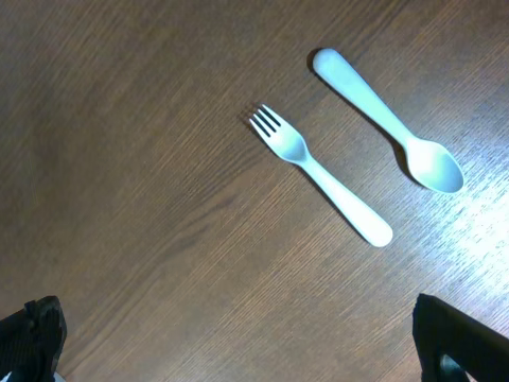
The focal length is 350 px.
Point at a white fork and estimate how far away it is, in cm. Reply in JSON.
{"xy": [319, 174], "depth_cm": 29.2}
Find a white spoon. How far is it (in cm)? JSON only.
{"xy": [387, 121], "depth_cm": 28.0}
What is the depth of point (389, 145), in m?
0.290
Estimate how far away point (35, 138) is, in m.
0.315
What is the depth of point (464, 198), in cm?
29.3
